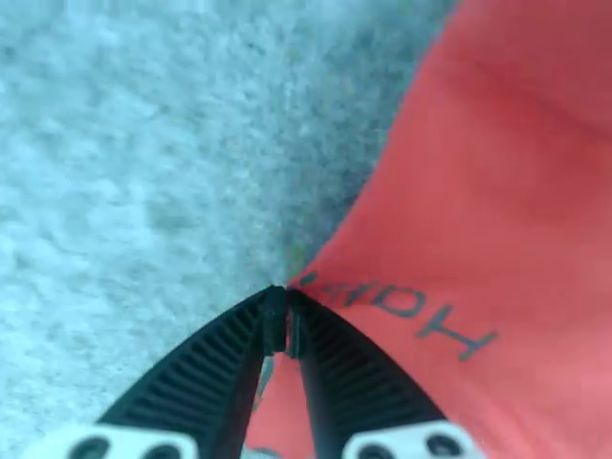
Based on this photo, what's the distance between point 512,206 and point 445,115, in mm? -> 27 mm
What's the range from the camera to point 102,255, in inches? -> 5.0 in
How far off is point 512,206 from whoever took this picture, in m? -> 0.101 m
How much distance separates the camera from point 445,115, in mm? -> 94 mm
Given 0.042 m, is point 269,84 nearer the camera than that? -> nope
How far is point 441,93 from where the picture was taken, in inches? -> 3.6 in
